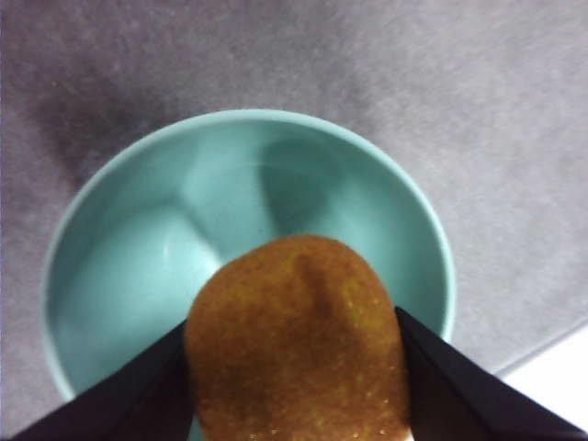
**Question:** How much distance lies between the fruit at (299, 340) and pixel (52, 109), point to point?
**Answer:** Around 13 cm.

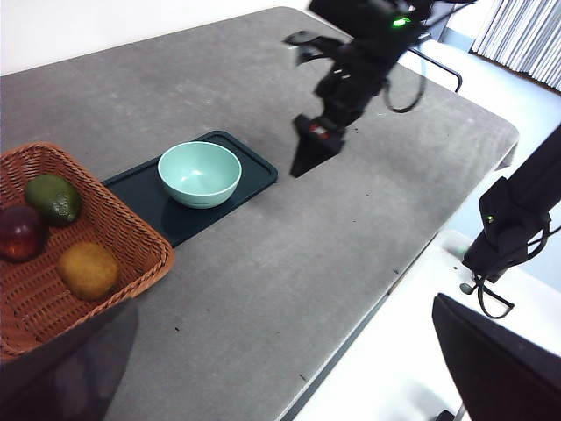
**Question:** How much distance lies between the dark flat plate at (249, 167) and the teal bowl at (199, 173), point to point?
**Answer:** Around 9 cm.

